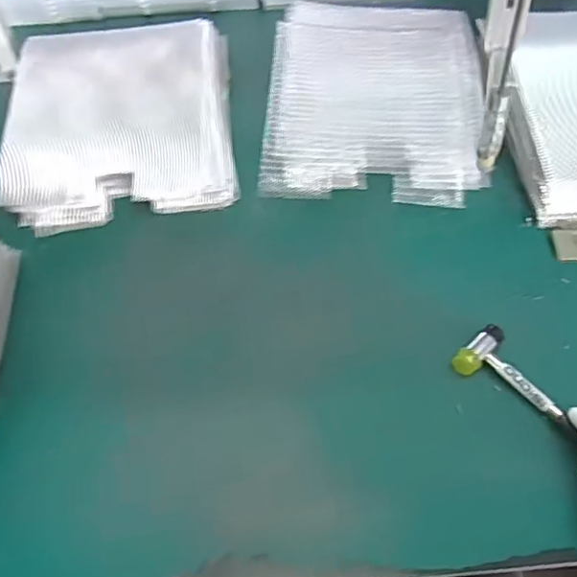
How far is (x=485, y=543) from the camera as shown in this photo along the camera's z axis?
2.046ft

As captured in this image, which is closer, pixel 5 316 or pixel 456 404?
pixel 5 316

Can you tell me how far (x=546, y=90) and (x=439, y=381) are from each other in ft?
1.646

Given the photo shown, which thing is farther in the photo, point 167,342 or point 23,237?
point 167,342

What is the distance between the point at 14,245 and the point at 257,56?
0.451 m

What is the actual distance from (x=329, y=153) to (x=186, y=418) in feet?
1.289

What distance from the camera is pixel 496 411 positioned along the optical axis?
2.099ft

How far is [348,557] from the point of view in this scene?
2.236ft

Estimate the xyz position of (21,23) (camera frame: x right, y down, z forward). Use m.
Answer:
(-0.409, -0.406, 0.881)

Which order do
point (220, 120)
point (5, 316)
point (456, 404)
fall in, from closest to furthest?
point (5, 316), point (456, 404), point (220, 120)

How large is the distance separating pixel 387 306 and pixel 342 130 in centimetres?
23.4

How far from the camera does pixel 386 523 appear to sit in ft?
2.235

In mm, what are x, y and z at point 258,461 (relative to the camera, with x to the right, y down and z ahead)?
(-40, 230, 736)

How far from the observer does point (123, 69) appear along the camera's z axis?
78.0 cm

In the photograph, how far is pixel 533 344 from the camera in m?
0.621

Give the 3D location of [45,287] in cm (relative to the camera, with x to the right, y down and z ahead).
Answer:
(-29.6, -0.1, 68.8)

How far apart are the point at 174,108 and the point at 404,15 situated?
36.9cm

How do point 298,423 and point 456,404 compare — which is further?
point 298,423

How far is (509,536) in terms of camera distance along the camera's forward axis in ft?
2.000

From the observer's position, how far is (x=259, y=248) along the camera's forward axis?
76.3cm

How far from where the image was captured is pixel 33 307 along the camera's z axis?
2.230ft

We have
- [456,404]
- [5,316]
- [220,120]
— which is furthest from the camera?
[220,120]

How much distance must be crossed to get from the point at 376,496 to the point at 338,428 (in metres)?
0.096
